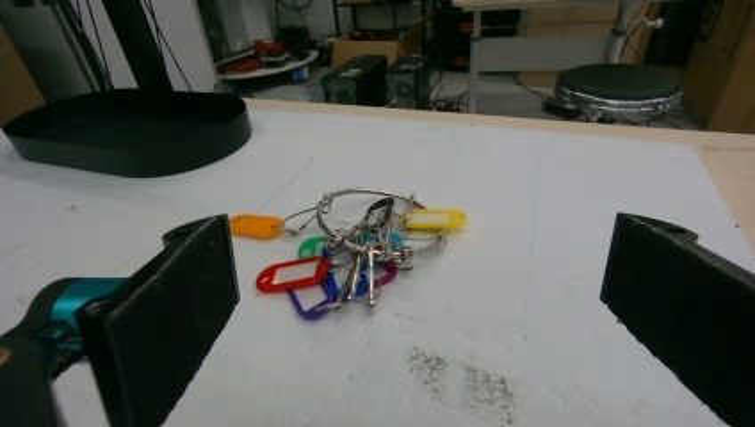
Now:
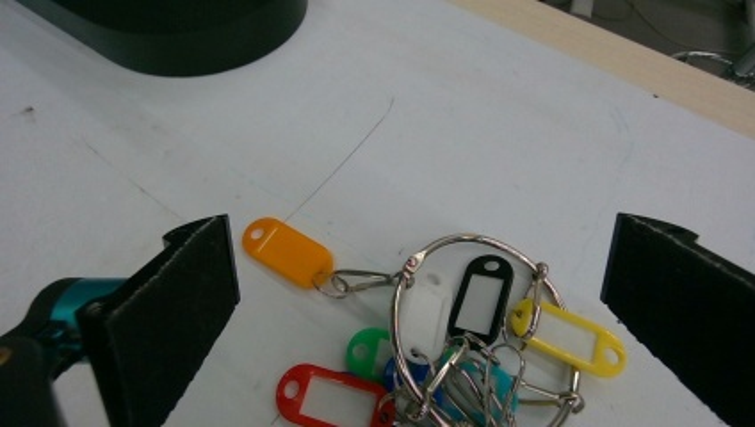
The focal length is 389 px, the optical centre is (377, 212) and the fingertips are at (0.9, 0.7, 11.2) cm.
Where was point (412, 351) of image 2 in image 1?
[336, 230]
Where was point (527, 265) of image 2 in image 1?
[405, 199]
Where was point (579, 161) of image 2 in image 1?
[431, 156]
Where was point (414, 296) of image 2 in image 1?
[335, 220]
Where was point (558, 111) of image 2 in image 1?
[414, 141]
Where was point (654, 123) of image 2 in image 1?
[473, 134]
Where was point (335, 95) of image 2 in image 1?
[276, 162]
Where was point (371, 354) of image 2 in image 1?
[312, 249]
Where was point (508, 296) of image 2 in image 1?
[391, 210]
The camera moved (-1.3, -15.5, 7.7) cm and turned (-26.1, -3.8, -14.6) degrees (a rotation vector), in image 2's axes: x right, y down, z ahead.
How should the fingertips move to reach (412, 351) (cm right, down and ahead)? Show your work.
Same point in image 1: (336, 230)
Lens distortion: small
With the camera's turn undone = (336, 230) rotated by (26.1, 3.8, 14.6) degrees = (380, 37)
Shift in y = 37 − 351 = -314 px
Pixels from centre = 37 − 212 = -175 px
Depth = (focal length × move down − pixels from centre × move ahead) ÷ shift = (389 × (-15.5) − (-175) × 7.7) ÷ (-314) = (-6029.5 − (-1347.5)) ÷ (-314) = -4682 ÷ (-314) = 14.9 cm
Right of the camera = (x − centre x) × depth ÷ focal length = (412 − 377) × 14.9 ÷ 389 = 1.3 cm
Down from the camera = (y − centre y) × depth ÷ focal length = (351 − 212) × 14.9 ÷ 389 = 5.3 cm
From the fingertips = (right, down, depth) − fingertips = (1.3, 5.3, 14.9) − (0.9, 0.7, 11.2) = (0.4, 4.6, 3.7) cm
Between the fingers? no
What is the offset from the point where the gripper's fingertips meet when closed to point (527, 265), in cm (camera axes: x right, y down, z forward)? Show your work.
Same point in image 1: (405, 199)
Lens distortion: small
With the camera's turn undone = (405, 199) rotated by (26.1, 3.8, 14.6) degrees = (464, 19)
Shift in y = 19 − 265 = -246 px
Pixels from centre = 19 − 212 = -193 px
Depth = (focal length × move down − pixels from centre × move ahead) ÷ shift = (389 × (-15.5) − (-193) × 7.7) ÷ (-246) = (-6029.5 − (-1486.1)) ÷ (-246) = -4543.4 ÷ (-246) = 18.5 cm
Right of the camera = (x − centre x) × depth ÷ focal length = (527 − 377) × 18.5 ÷ 389 = 7.1 cm
Down from the camera = (y − centre y) × depth ÷ focal length = (265 − 212) × 18.5 ÷ 389 = 2.5 cm
From the fingertips = (right, down, depth) − fingertips = (7.1, 2.5, 18.5) − (0.9, 0.7, 11.2) = (6.2, 1.8, 7.3) cm
Between the fingers? no
